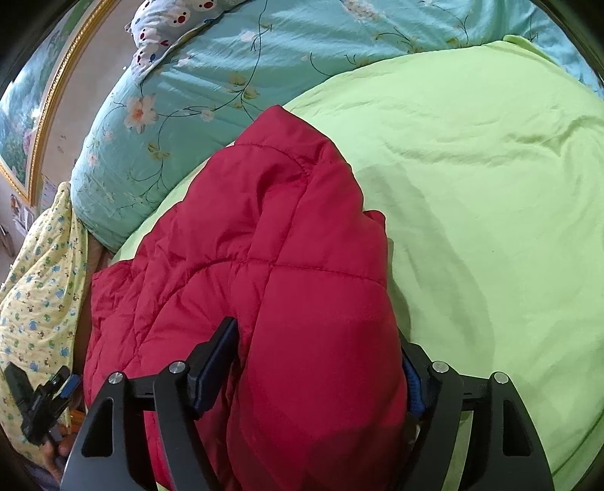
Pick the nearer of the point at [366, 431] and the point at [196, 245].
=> the point at [366, 431]
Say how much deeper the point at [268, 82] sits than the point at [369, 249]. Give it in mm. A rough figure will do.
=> 263 mm
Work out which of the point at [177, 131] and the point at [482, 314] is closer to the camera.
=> the point at [482, 314]
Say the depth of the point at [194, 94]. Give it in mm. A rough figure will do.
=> 360 mm
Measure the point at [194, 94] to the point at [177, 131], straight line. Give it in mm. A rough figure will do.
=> 97 mm
